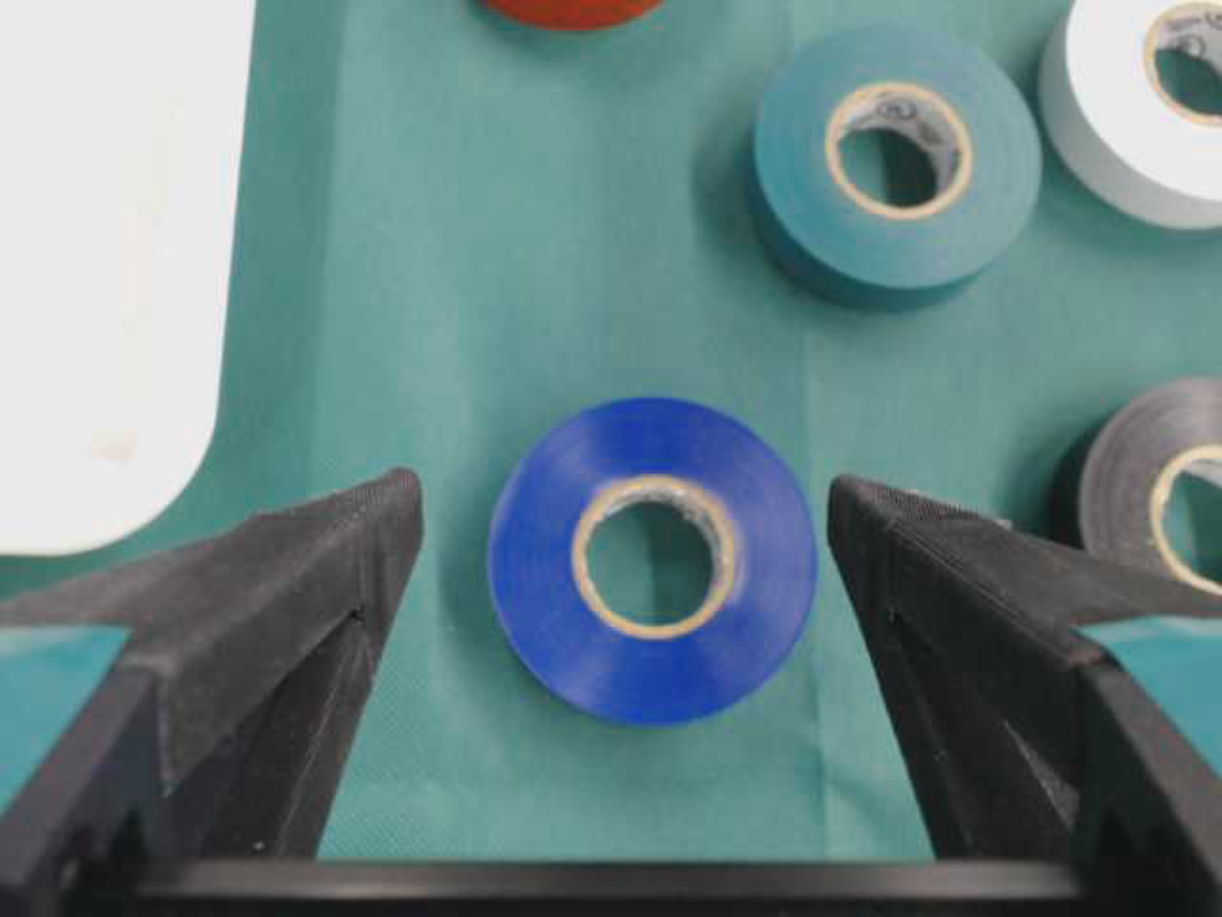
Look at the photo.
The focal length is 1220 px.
the blue roll near (x=638, y=449)_width = 0.073 metres
point-to-point distance the blue roll near (x=638, y=449)–the black tape roll near (x=1165, y=438) = 0.124 metres
the black tape roll near (x=1165, y=438) depth = 0.283 metres
